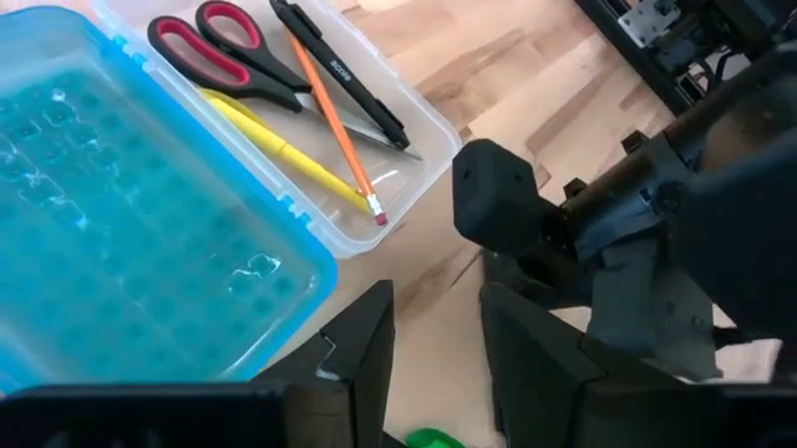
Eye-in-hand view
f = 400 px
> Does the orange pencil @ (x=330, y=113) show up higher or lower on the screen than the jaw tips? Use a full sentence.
The orange pencil @ (x=330, y=113) is higher in the photo.
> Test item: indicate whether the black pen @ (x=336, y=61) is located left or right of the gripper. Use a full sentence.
With respect to the fingers, the black pen @ (x=336, y=61) is located on the left.
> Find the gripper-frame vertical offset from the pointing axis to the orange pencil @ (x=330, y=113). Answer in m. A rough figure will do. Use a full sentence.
The up/down move of the end effector in its own frame that lines it up with the orange pencil @ (x=330, y=113) is 0.03m up.
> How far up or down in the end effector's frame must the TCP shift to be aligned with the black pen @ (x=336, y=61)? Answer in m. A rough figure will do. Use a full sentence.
The TCP, moving up or down in the gripper's own frame to center on the black pen @ (x=336, y=61), needs to go 0.07m up.
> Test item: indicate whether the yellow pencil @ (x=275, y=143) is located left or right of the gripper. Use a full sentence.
With respect to the fingers, the yellow pencil @ (x=275, y=143) is located on the left.
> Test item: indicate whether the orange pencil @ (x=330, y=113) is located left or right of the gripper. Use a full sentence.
With respect to the fingers, the orange pencil @ (x=330, y=113) is located on the left.
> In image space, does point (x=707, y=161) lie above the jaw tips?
Yes.
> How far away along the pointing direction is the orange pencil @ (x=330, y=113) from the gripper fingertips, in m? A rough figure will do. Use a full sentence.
To be level with the orange pencil @ (x=330, y=113), the gripper must still advance 0.21m.
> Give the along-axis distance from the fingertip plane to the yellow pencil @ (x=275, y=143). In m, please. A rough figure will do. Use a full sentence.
The approach-axis offset between the TCP and the yellow pencil @ (x=275, y=143) is 0.17m.
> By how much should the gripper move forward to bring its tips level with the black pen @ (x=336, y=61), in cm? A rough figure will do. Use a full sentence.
Counting only the direction the gripper points, the black pen @ (x=336, y=61) is ahead of the jaw tips by 24cm.
